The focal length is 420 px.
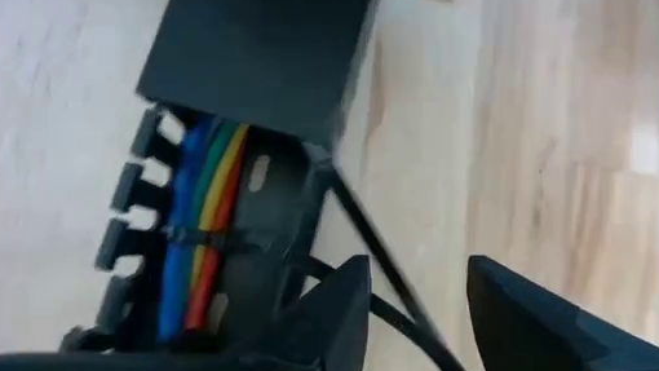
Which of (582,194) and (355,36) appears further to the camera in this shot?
(582,194)

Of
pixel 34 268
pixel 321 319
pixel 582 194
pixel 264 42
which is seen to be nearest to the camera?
pixel 321 319

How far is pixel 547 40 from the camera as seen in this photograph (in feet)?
0.604

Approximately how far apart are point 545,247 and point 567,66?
0.084 metres

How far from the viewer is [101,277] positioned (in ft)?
0.487

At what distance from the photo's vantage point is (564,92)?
0.183 meters

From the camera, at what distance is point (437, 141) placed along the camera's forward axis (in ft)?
0.563

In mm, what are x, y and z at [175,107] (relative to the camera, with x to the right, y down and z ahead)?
(-41, -21, 118)

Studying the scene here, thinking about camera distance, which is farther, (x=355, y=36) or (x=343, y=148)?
(x=343, y=148)

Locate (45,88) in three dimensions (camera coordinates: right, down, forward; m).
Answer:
(-0.098, -0.033, 0.154)

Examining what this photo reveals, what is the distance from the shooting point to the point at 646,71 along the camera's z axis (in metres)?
0.190

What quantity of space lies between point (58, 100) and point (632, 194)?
0.785ft

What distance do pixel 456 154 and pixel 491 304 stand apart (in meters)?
0.102

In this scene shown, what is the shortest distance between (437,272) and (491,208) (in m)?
0.036

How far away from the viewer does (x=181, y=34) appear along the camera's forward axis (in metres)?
0.114

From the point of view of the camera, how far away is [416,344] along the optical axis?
16.0 centimetres

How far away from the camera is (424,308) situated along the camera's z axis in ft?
0.533
